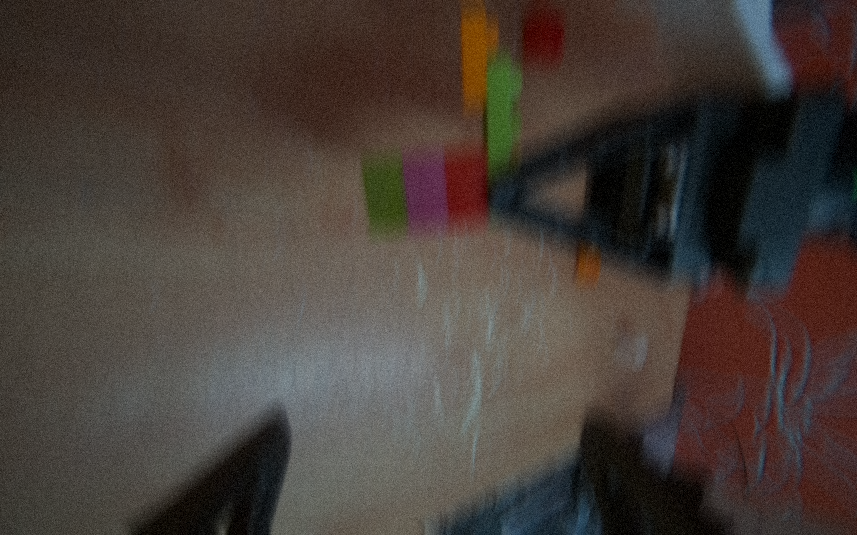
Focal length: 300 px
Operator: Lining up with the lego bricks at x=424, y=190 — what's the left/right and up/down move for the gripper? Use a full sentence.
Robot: Aiming the tool tip at the lego bricks at x=424, y=190 without moving forward requires 0.4 cm to the left and 5.1 cm up.
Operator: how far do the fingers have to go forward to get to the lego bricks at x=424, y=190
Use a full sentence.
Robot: In the pointing direction, the distance still to close between the jaws and the lego bricks at x=424, y=190 is 7.8 cm.
